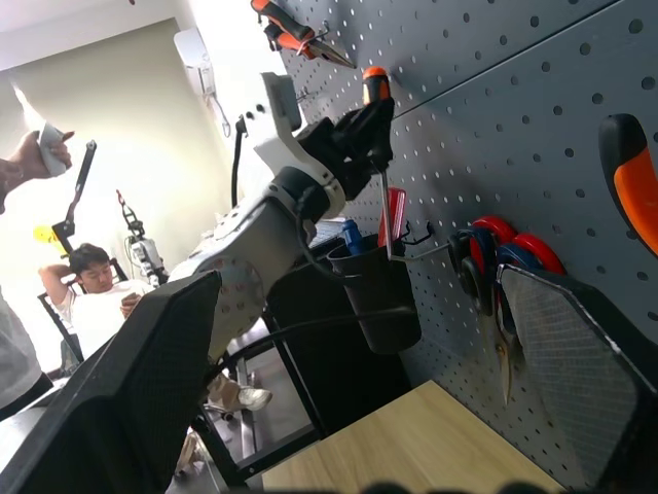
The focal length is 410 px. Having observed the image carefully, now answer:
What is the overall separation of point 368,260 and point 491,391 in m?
0.203

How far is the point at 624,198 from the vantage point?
14.5cm

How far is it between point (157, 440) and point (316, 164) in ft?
0.816

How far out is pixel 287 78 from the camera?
0.959 ft

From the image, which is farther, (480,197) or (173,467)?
(480,197)

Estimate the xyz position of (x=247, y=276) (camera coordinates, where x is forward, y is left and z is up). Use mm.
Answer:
(267, 50, -18)

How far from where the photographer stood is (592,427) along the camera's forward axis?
0.231 feet

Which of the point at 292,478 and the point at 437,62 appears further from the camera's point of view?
the point at 292,478

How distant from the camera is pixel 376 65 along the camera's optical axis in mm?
363

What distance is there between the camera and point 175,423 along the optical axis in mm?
75

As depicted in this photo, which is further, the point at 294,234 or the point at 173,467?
the point at 294,234

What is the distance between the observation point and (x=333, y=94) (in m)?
0.489

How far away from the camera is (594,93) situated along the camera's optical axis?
0.612 feet

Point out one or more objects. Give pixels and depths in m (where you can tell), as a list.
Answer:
- seated person (86, 282)
- red-handled screwdriver (396, 217): 0.402 m
- dark cup (374, 292): 0.406 m

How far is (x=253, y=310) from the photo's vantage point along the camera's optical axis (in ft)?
0.881

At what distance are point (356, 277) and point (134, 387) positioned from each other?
34.1 cm

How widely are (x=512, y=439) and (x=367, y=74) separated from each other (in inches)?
15.90

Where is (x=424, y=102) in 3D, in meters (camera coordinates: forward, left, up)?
(0.320, -0.079, 0.116)
